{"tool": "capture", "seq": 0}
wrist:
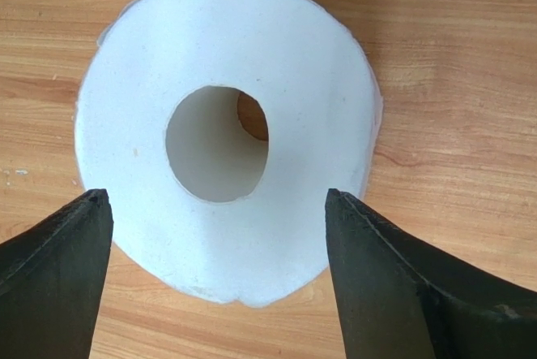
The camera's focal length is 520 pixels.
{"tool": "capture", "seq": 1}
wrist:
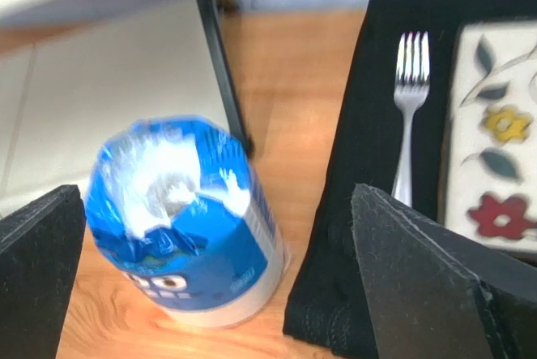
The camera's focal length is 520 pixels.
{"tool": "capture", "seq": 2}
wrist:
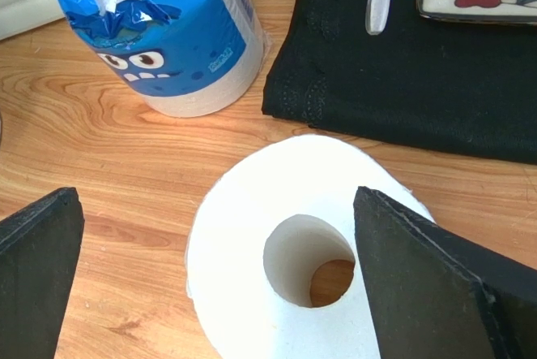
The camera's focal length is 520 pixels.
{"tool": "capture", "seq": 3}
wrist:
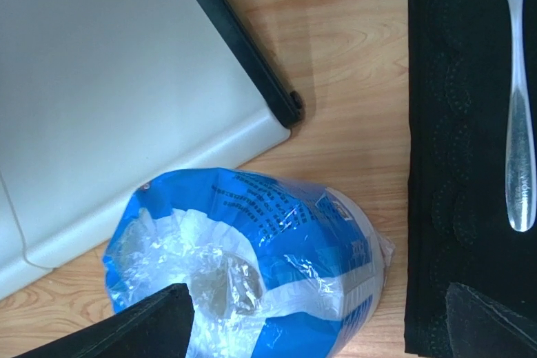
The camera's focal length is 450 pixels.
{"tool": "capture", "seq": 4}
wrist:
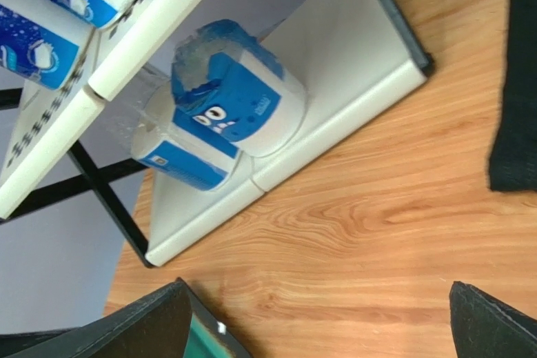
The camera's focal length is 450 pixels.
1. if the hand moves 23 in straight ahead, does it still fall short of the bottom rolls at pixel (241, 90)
no
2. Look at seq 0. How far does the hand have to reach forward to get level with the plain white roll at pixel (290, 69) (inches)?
1.6 in
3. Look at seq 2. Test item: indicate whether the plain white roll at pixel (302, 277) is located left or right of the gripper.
right
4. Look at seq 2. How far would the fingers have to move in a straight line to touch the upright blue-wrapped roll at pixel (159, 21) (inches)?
6.6 in
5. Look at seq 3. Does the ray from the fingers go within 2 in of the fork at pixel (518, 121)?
no
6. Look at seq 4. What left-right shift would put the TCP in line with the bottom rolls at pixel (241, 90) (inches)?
left: 3.2 in
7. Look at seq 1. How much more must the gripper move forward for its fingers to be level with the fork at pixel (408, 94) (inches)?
8.9 in
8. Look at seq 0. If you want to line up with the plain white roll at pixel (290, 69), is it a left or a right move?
right
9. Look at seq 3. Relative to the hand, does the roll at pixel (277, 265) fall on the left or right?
left
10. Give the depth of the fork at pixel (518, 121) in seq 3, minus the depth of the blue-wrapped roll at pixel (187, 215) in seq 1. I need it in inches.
-2.3 in
